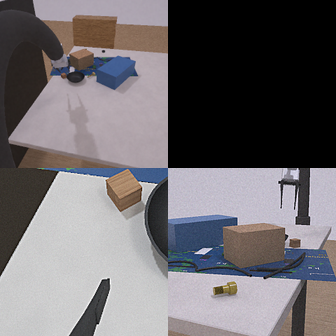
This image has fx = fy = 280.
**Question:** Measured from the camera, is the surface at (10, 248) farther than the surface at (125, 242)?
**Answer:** Yes

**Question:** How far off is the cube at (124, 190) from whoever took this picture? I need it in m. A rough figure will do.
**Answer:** Approx. 0.28 m

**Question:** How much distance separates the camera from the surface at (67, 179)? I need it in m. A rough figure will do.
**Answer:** Approx. 0.32 m

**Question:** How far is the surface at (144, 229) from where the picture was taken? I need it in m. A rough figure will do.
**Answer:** Approx. 0.29 m

